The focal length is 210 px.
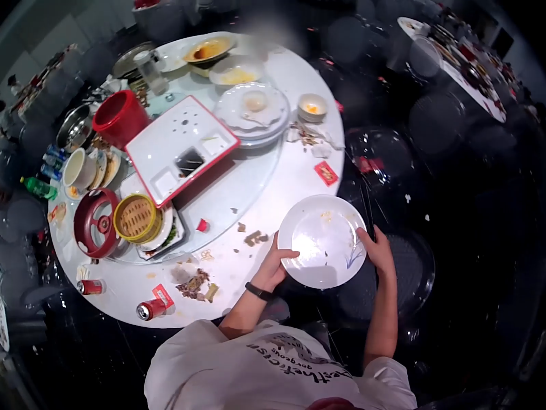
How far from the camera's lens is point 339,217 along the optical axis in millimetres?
471

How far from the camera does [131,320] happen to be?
61.6cm

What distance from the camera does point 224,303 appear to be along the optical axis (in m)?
0.663

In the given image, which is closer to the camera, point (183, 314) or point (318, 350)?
point (318, 350)

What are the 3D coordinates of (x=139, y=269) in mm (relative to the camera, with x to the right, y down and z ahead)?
(-502, 243, 650)

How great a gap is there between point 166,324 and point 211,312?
0.194 metres

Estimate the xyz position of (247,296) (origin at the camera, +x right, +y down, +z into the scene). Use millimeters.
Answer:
(-54, 201, 426)

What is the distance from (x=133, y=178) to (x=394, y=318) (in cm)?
99.3

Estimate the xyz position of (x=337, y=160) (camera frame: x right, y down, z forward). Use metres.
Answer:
(0.255, -0.175, 0.788)

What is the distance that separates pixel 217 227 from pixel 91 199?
2.068 ft

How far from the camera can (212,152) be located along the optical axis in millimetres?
652

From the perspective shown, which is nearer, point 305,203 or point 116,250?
point 305,203

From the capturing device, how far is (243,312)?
0.411 m

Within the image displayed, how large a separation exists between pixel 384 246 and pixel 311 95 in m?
0.658

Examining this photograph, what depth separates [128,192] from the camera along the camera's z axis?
700mm

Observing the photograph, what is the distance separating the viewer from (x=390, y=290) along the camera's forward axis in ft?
1.215

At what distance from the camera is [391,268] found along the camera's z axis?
0.383 m

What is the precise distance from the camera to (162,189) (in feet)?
2.003

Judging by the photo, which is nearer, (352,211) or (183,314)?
(352,211)

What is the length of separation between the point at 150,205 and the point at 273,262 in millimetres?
474

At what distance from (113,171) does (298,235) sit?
0.819 m
